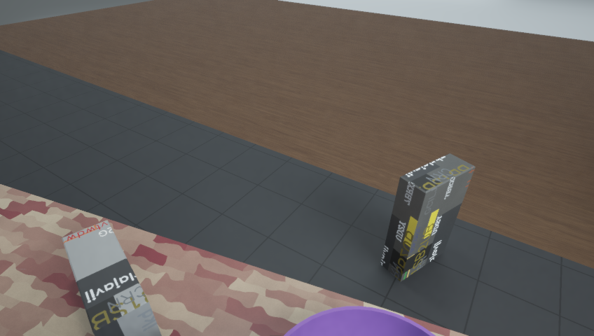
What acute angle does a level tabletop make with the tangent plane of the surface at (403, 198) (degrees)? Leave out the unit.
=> 90
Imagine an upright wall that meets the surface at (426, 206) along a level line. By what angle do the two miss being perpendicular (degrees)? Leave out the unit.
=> 90
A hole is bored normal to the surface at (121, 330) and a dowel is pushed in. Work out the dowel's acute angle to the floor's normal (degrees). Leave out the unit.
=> 90
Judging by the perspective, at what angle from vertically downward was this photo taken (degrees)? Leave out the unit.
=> 55
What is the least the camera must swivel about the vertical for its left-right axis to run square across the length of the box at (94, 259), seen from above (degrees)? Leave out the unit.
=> 39
